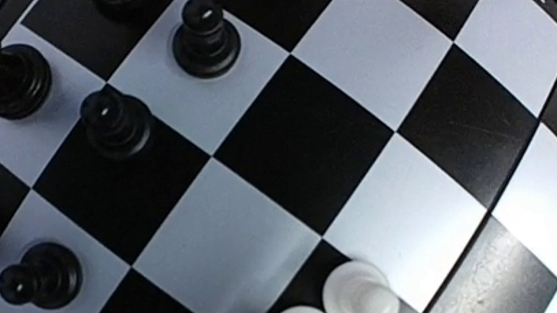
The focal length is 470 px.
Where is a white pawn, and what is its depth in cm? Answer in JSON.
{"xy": [360, 301], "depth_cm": 9.9}
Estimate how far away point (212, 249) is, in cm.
10.8
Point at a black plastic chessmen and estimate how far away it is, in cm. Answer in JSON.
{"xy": [13, 74], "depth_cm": 9.6}
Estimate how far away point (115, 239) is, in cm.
10.8
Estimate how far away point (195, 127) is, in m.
0.11
